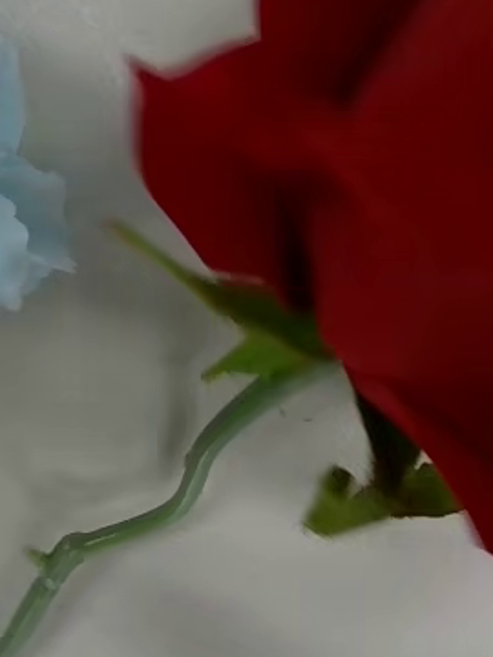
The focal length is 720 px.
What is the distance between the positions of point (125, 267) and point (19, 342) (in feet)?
0.091

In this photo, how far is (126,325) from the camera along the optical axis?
0.435 feet

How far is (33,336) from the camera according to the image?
0.137 metres

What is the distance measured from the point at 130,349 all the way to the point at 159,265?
0.058ft

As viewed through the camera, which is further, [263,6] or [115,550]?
[115,550]

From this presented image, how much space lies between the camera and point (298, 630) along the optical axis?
149 mm

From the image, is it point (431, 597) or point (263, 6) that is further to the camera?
point (431, 597)

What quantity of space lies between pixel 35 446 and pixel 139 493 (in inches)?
0.91

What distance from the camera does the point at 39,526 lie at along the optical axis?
6.02 inches

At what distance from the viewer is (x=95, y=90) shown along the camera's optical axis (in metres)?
0.118

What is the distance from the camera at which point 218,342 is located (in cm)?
13.0

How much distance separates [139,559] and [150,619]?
0.050 feet

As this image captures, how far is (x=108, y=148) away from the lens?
12.1 centimetres

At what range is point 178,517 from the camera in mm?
145

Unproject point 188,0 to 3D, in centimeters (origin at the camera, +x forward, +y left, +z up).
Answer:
(11.0, 0.9, 5.2)

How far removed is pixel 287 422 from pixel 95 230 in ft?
0.161

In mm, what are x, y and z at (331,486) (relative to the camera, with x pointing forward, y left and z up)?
(136, -16, -29)

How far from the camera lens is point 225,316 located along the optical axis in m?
0.118

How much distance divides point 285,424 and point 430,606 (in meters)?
0.046

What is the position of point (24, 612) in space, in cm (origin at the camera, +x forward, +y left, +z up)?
(16.2, 5.0, -6.3)
